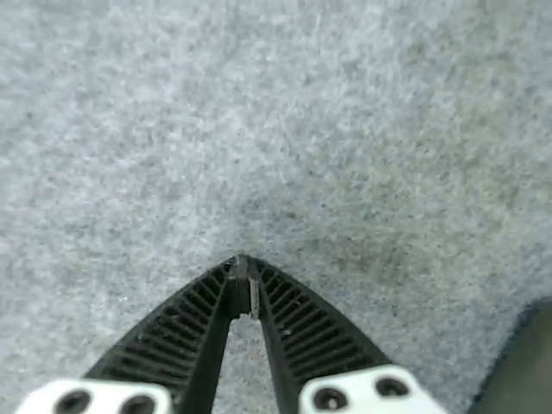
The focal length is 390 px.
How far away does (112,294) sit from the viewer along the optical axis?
123 mm

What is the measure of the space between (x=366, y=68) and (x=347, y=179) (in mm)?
30

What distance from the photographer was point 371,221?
0.386ft

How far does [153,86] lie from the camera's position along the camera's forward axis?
0.341 feet

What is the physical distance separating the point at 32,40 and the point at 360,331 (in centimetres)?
10.9

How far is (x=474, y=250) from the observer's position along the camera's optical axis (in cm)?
12.2

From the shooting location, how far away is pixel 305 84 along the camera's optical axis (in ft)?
0.34

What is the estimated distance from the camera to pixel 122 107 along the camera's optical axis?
0.11 metres

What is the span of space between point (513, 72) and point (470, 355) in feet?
0.30

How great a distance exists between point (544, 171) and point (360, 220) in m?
0.06

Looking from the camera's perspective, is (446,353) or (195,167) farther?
(446,353)

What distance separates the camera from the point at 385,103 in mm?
107

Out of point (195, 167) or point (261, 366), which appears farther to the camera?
point (261, 366)

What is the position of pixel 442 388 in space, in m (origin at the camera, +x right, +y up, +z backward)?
(0.061, -0.065, -0.138)

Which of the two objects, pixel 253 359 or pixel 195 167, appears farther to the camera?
pixel 253 359

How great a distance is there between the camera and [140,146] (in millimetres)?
109

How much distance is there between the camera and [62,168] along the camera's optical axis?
110 millimetres

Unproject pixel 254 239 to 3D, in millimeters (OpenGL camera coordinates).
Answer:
(-4, -11, -118)

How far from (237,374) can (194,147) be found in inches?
3.07

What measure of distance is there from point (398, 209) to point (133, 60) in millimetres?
85

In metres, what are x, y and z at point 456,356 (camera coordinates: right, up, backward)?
(0.065, -0.052, -0.134)
